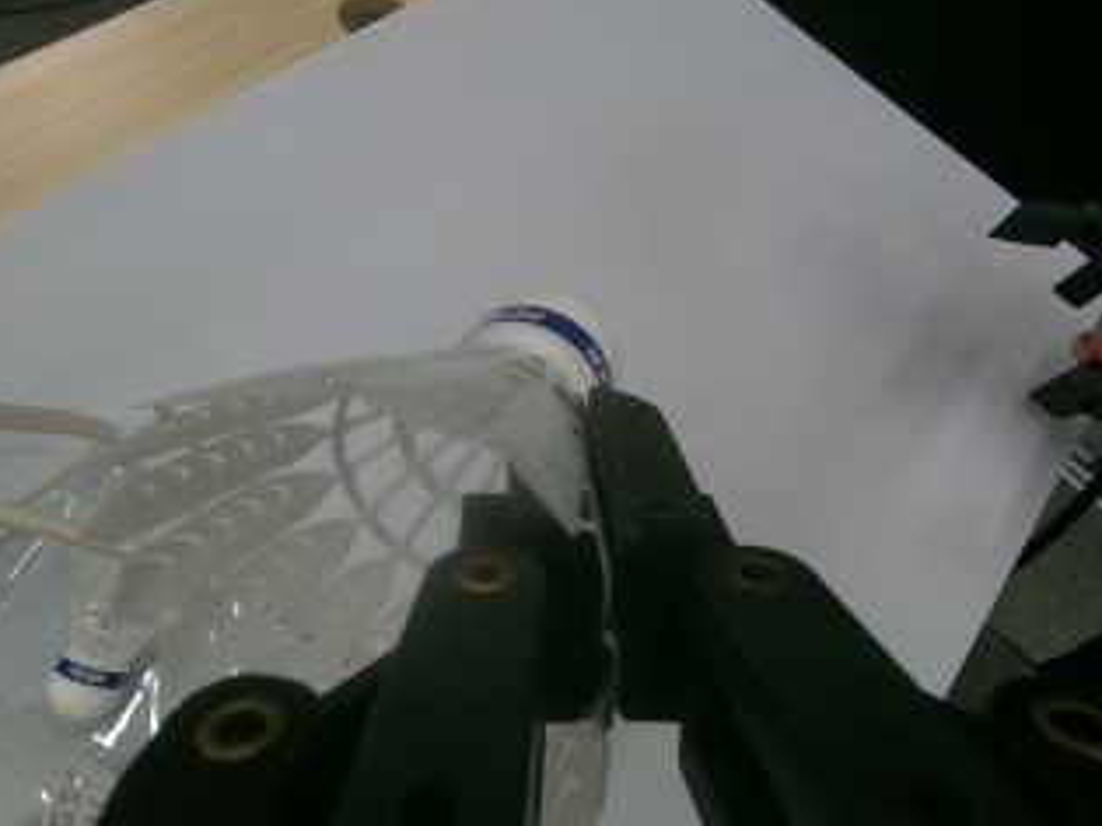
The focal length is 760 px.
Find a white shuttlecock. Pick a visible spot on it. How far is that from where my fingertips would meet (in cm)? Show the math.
Where the fingertips would meet: at (569, 456), depth ≈ 11.4 cm
White shuttlecock: at (110, 642), depth ≈ 27.7 cm
Ahead = object depth - fingertip depth = 27.7 - 11.4 = 16.3 cm
Right of the fingertips ≈ -15.4 cm
Down from the fingertips ≈ 7.9 cm
Distance = √(ahead² + right² + down²) = √(16.3² + (-15.4)² + 7.9²) = 23.8 cm
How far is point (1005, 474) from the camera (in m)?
0.449
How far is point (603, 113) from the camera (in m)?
0.488
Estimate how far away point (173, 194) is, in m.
0.393
